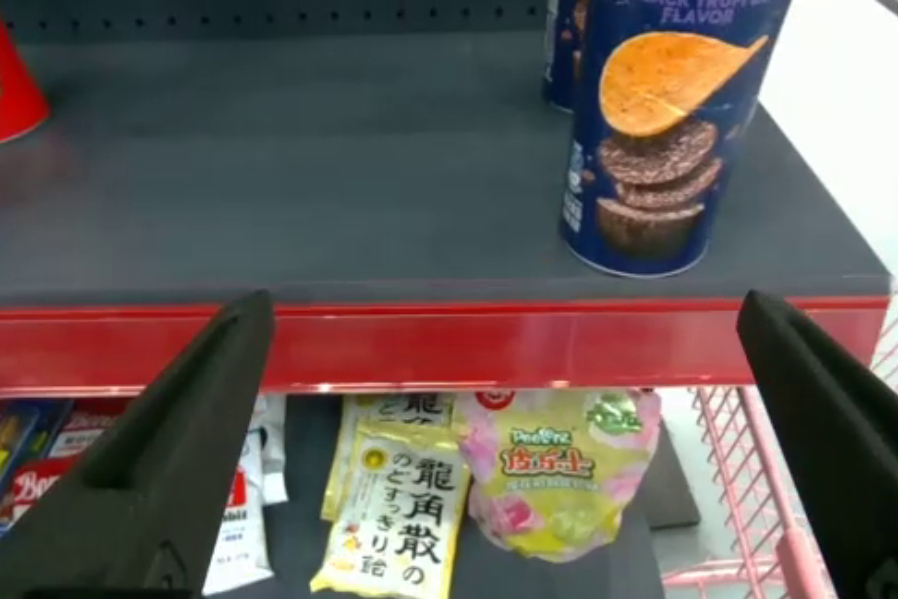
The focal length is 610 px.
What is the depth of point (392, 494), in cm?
62.2
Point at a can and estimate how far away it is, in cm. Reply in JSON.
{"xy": [677, 52], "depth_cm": 19.3}
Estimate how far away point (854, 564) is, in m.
0.090
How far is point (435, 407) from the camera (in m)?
0.695
